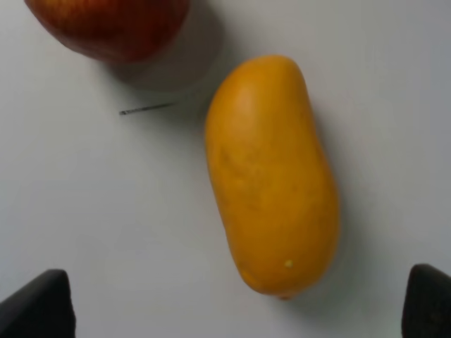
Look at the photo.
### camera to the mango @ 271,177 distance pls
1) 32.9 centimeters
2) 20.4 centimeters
2) 20.4 centimeters

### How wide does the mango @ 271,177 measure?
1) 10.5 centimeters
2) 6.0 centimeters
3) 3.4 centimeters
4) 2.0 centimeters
2) 6.0 centimeters

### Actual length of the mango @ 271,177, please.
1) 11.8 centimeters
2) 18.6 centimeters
1) 11.8 centimeters

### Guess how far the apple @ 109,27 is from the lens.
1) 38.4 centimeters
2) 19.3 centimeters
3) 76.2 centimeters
2) 19.3 centimeters

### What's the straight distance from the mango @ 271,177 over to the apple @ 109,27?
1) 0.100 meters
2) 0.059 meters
1) 0.100 meters

